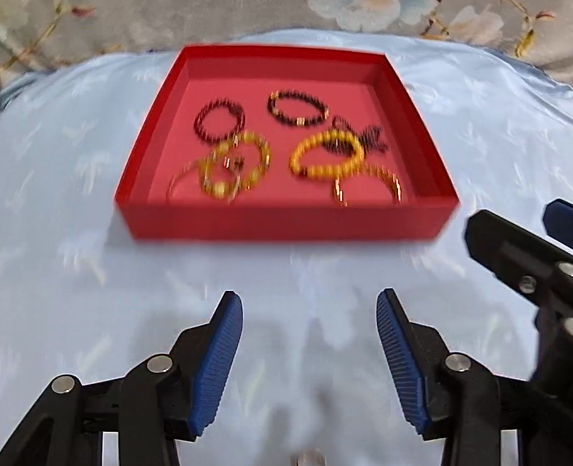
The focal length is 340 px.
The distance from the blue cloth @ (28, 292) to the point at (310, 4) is twenty inches.
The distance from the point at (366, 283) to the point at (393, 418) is four inches.
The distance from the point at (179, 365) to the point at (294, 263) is six inches.
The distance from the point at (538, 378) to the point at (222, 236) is eight inches.
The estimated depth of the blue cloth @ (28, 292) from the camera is eight inches.
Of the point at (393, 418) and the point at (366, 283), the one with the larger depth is the point at (366, 283).
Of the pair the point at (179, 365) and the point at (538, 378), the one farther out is the point at (179, 365).
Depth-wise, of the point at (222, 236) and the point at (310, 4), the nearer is the point at (222, 236).
